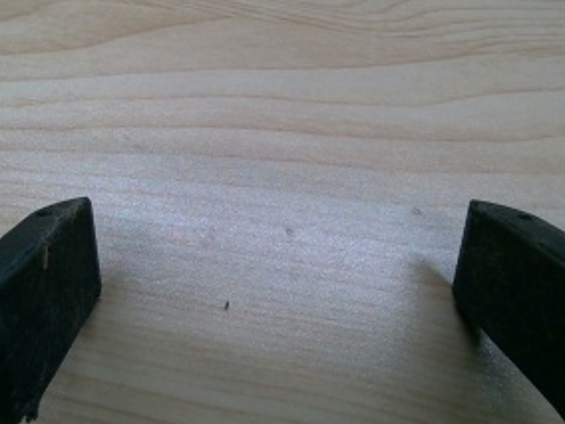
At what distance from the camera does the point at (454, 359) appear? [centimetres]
9.7 centimetres
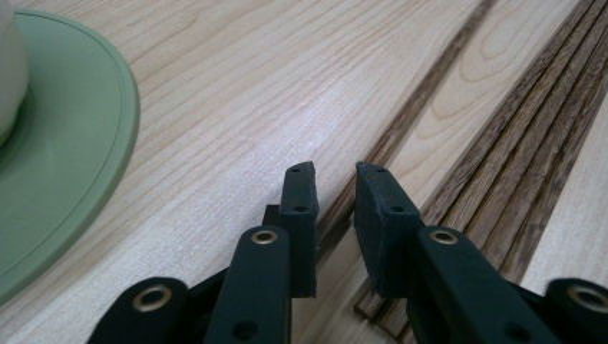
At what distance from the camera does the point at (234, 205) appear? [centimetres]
11.4 centimetres
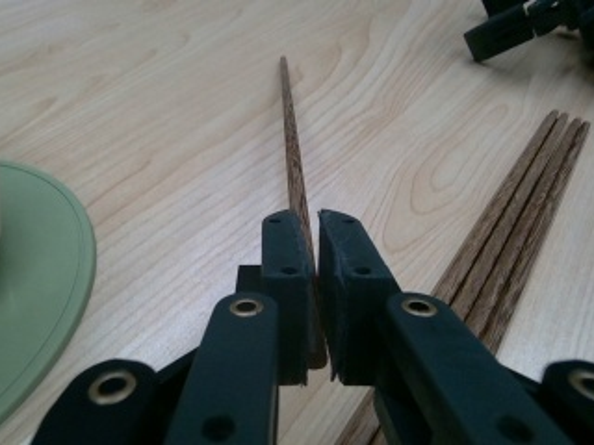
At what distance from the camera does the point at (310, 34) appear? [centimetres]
32.4 centimetres
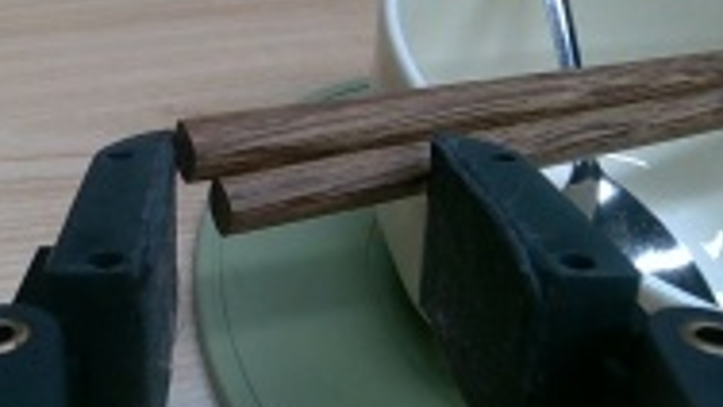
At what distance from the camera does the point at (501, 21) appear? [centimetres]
19.9 centimetres
